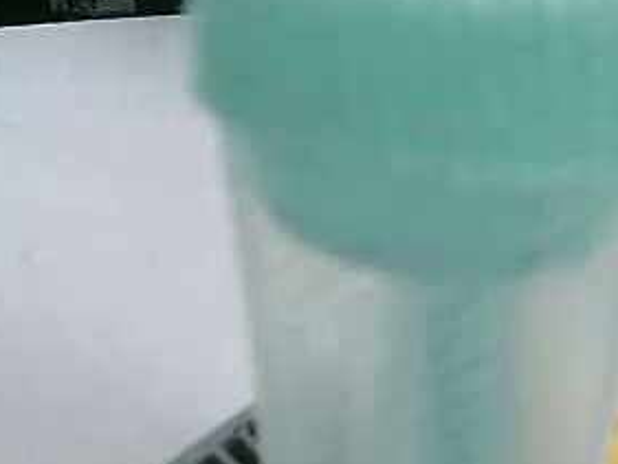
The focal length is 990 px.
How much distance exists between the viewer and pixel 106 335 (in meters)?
0.339

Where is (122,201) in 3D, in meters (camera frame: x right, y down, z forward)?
(-0.072, -0.012, 0.392)

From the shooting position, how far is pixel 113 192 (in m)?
0.396

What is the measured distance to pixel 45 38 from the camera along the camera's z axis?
488mm

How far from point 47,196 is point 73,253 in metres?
0.037

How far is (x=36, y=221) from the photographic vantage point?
386 mm

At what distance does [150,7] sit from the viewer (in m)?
0.714

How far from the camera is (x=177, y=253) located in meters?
0.368

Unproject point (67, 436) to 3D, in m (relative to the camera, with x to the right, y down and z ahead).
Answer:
(-0.072, 0.061, 0.309)

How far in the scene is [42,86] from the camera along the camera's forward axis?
0.455m

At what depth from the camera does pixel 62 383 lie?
1.066 ft

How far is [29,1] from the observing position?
1.628 m

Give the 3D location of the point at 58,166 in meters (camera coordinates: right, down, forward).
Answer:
(-0.100, -0.027, 0.412)
